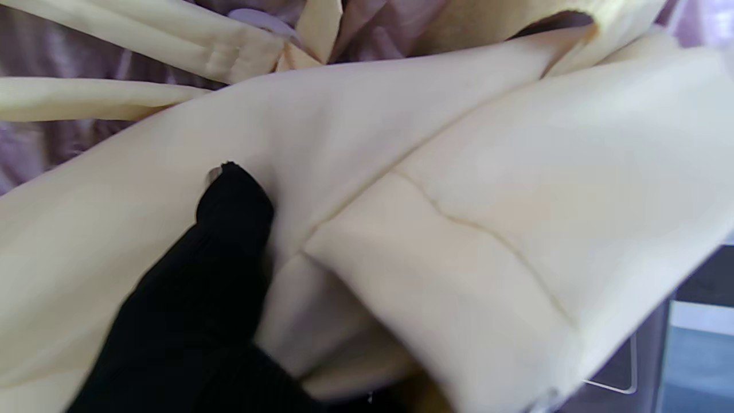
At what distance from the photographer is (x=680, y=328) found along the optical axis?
0.327 metres

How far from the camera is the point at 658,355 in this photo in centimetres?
33.5

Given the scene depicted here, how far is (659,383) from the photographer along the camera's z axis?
0.329 metres

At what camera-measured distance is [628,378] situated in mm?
345

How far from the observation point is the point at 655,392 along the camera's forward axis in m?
0.330

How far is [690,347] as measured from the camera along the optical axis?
31.9cm

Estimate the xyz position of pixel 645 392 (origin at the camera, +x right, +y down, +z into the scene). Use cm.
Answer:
(31.9, 19.5, 33.5)

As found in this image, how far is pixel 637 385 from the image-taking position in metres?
0.339

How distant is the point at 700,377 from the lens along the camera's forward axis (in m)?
0.310

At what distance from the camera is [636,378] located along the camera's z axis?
0.341m
